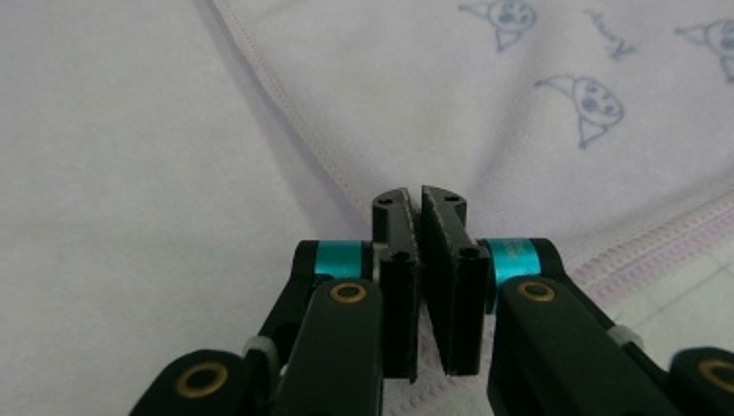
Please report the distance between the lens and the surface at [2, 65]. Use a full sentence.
In camera coordinates, the surface at [2, 65] has a depth of 19.0 cm.
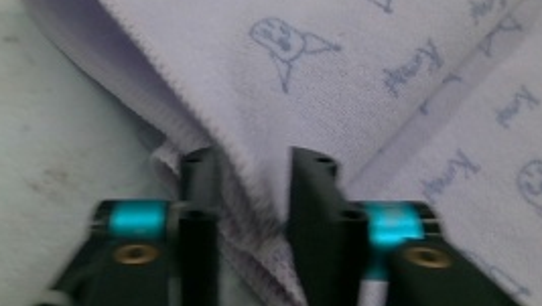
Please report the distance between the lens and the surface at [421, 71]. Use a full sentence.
In camera coordinates, the surface at [421, 71] has a depth of 15.9 cm.
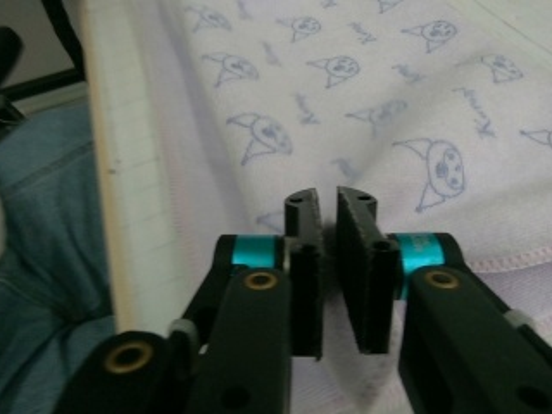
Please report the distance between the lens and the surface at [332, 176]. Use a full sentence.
In camera coordinates, the surface at [332, 176] has a depth of 17.8 cm.
